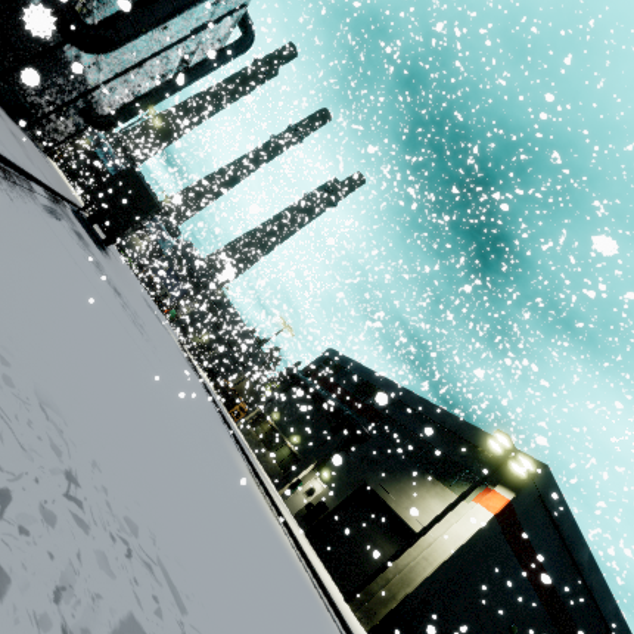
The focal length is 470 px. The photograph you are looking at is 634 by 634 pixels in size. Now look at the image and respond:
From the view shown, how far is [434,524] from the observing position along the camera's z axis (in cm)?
2182

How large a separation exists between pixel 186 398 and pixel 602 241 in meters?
14.6

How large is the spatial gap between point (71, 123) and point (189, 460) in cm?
2824

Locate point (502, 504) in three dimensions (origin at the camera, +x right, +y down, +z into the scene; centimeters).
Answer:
(808, 835, 2307)

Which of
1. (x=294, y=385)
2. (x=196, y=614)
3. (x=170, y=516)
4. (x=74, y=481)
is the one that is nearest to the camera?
(x=74, y=481)

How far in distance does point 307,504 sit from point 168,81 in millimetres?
27394

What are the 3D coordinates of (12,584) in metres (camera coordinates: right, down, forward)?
(-1.35, 1.18, 2.02)

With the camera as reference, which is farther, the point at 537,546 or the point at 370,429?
the point at 370,429

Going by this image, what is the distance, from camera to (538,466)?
23798 millimetres

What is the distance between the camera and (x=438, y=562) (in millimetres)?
22148

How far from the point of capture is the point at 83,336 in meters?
6.56

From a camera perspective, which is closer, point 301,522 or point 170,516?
point 170,516

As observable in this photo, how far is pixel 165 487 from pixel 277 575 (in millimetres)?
5249

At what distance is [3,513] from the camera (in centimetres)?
224

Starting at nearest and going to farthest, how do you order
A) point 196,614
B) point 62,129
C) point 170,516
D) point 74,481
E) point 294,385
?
point 74,481 → point 196,614 → point 170,516 → point 62,129 → point 294,385

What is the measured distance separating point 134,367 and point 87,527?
22.1ft

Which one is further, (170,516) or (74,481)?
(170,516)

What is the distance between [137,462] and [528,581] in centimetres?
2534

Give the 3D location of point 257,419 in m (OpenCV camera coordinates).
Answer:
(-5.33, 8.63, 40.52)

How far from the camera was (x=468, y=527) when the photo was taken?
75.2ft

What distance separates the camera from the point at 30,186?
11.7m

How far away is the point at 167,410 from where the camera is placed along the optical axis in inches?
386

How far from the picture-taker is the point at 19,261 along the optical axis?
5.75 m
